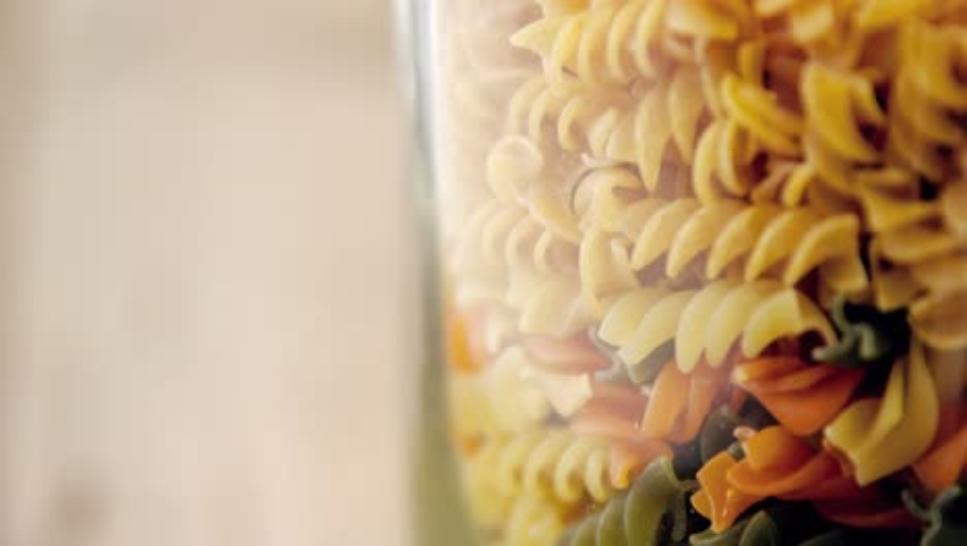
**Please verify whether the lens is less than 20 centimetres from the spiral pasta piece at (x=744, y=238). Return JSON.**
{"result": false}

**How far back from the lens is the surface at (x=637, y=133) (cm)? Return JSON.**
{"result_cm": 33.9}

**Please tell me whether the surface at (x=544, y=425) or the surface at (x=806, y=185) is farther from the camera. Return JSON.**
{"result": "surface at (x=544, y=425)"}

**Estimate how far from the lens the surface at (x=585, y=19) is. Report lengths in cm. Return JSON.**
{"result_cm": 34.4}

**Now find how far the spiral pasta piece at (x=744, y=238) is from the surface at (x=806, y=185). Report lengths in cm. Return JSON.**
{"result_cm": 1.3}

**dist the surface at (x=544, y=425) to the surface at (x=585, y=19) (cm)? Return JSON.**
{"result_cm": 7.8}

